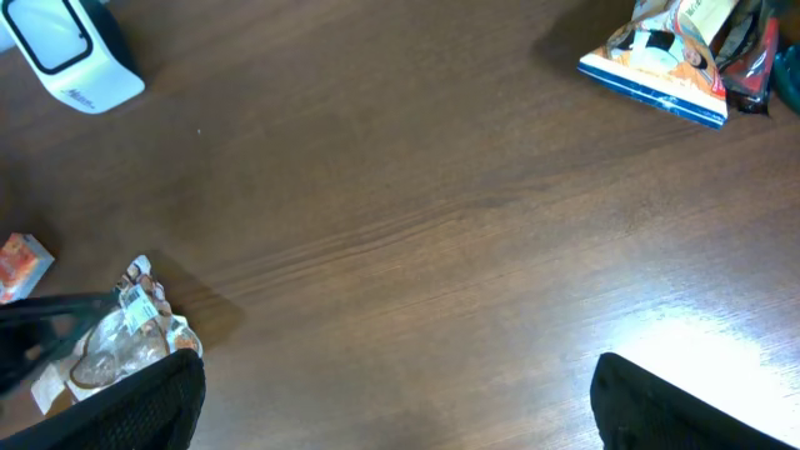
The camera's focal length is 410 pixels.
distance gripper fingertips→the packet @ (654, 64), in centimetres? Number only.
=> 39.6
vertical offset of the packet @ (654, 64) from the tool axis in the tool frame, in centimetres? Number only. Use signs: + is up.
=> 5.2
